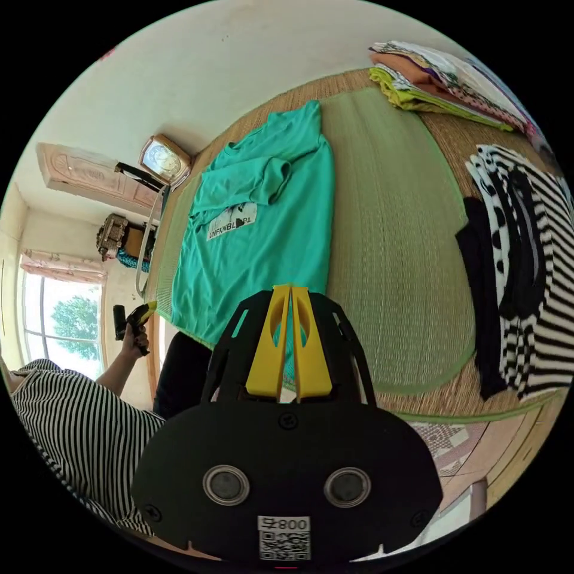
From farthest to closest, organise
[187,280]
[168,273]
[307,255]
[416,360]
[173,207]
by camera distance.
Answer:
[173,207], [168,273], [187,280], [307,255], [416,360]

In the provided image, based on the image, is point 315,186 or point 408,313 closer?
point 408,313

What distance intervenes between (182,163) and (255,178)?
0.87 m

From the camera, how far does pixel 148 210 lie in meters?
1.52

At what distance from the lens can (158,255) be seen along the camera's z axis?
842mm

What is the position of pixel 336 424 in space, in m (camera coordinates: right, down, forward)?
(0.015, 0.043, 0.043)

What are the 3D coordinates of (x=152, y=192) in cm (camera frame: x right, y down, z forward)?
(-138.2, -99.6, 116.9)

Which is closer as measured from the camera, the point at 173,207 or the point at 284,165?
the point at 284,165

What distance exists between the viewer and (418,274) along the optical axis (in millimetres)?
178

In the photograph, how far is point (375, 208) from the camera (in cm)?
21.9

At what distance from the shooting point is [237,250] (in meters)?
0.38

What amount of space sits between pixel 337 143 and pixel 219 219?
37.4cm

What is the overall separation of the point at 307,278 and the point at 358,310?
8.8 cm

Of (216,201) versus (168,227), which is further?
(168,227)

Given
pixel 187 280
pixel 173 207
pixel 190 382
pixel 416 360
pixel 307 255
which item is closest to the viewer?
pixel 416 360

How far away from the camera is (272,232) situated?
31.1 cm

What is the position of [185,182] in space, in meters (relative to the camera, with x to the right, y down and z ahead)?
(-0.649, -0.683, 0.800)

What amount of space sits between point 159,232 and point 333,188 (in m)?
1.23

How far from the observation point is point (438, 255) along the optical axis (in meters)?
0.16

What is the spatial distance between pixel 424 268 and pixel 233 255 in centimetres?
37.5

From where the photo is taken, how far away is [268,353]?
72mm

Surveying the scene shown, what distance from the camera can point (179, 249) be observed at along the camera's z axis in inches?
24.67

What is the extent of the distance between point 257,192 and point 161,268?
2.547 ft
